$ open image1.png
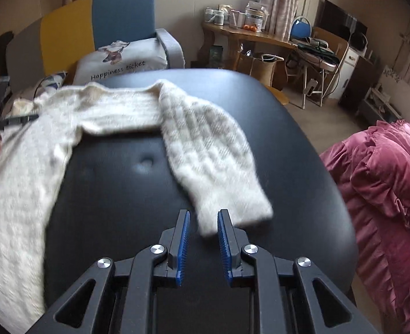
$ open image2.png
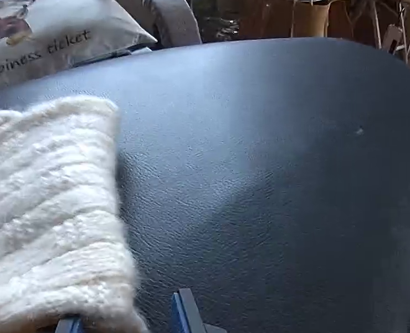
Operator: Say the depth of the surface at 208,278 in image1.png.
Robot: Approx. 0.145 m
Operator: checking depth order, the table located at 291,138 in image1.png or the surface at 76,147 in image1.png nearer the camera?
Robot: The surface at 76,147 in image1.png
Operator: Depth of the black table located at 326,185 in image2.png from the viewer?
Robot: Approx. 0.195 m
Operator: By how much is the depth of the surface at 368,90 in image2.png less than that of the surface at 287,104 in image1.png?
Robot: 1.054 m
